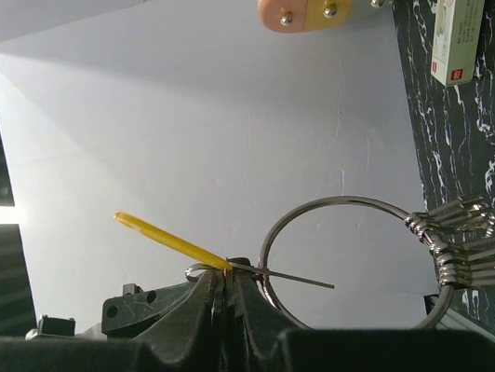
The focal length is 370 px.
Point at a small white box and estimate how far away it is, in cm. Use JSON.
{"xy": [458, 25], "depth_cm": 41.7}
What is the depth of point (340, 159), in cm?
76.9
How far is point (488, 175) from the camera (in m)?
0.456
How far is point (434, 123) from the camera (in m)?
0.598
